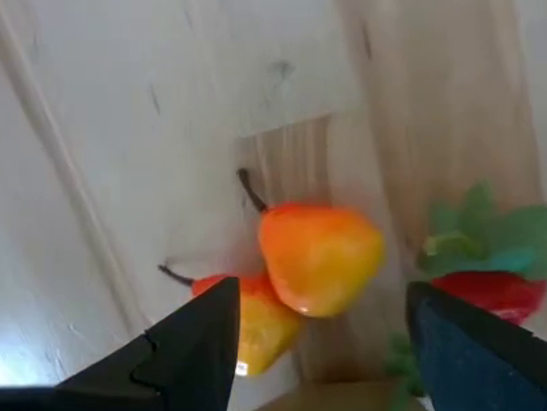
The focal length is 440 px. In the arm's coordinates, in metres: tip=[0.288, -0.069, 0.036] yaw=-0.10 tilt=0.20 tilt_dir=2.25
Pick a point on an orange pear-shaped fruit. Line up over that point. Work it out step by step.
Orange pear-shaped fruit: at (322, 239)
Spot straight below the gripper: (325, 294)
Offset right in the picture ≈ -0.001 m
Offset up in the picture ≈ 0.014 m
Picture right, in the arm's axes = (cos(yaw), sin(yaw)) = (cos(-0.10), sin(-0.10)) = (0.995, -0.100)
Picture up, in the arm's axes = (-sin(yaw), cos(yaw)) = (0.100, 0.995)
Move = offset right × picture right + offset up × picture up = -0.001 × (0.995, -0.100) + 0.014 × (0.100, 0.995) = (0.000, 0.014) m
Target = tip + move = (0.288, -0.069) + (0.000, 0.014) = (0.288, -0.055) m
Distance to move = √(0.000² + 0.014²) = 0.014 m
Lined up before moving (within 0.02 m)? 0.014 < 0.02, so yes
